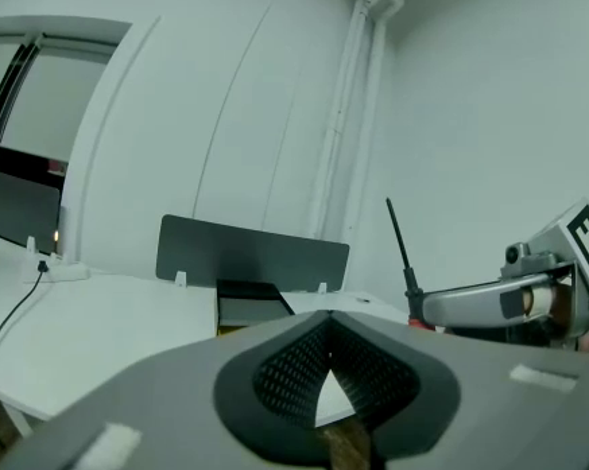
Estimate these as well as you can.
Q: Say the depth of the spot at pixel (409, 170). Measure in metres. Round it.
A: 0.97 m
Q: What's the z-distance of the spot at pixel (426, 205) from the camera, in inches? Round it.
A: 34 in
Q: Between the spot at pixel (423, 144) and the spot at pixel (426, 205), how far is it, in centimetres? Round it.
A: 35 cm
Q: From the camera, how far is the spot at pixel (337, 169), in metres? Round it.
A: 1.04 m
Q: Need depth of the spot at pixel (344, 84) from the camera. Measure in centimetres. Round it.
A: 92 cm
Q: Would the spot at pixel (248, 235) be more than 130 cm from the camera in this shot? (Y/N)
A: N
